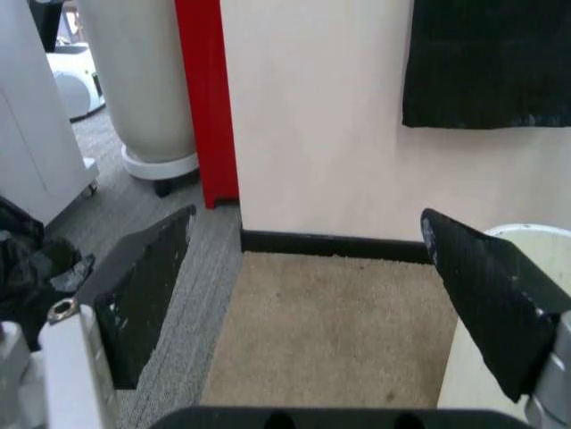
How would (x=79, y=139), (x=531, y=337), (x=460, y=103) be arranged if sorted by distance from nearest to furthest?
(x=531, y=337)
(x=460, y=103)
(x=79, y=139)

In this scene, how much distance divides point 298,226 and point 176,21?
560mm

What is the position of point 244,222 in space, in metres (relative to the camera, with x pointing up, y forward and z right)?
(-0.014, 0.811, -0.109)

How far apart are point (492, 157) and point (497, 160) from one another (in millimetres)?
12

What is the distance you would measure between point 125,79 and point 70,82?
0.97m

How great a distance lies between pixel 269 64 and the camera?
0.62 meters

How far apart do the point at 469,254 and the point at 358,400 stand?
52.8cm

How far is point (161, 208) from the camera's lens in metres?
1.01

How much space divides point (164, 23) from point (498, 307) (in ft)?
3.06

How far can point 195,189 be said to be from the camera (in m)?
1.07

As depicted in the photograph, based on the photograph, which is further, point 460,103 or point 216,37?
point 216,37

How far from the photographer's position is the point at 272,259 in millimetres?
810

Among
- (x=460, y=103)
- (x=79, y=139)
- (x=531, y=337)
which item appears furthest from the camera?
(x=79, y=139)

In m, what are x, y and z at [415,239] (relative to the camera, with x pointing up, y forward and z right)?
(-0.044, 0.757, 0.346)

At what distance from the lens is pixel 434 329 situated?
64.9 cm

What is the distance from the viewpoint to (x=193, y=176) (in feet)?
3.73

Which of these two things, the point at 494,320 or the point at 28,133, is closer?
the point at 494,320

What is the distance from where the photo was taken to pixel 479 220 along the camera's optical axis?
2.306ft

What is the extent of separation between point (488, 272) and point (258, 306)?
2.173ft

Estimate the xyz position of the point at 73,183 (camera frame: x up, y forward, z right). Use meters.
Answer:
(0.081, 0.943, -0.694)

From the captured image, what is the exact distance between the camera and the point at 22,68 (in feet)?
2.54

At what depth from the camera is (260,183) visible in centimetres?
75.2

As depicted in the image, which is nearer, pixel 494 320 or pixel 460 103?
pixel 494 320
